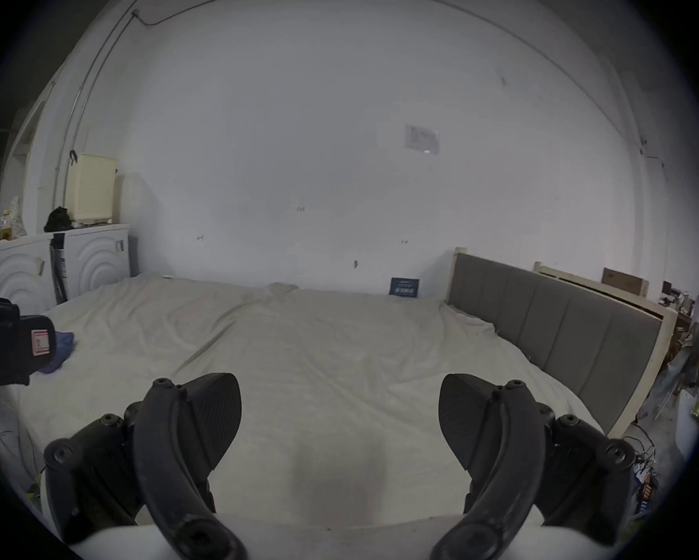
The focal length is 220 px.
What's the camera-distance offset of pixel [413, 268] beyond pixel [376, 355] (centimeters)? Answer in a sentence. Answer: Along the optical axis, pixel [413, 268] lies beyond pixel [376, 355] by 66.3 cm.
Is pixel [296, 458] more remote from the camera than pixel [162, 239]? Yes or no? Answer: No
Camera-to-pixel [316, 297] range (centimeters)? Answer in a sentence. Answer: The camera's distance to pixel [316, 297] comes out to 108.7 cm.
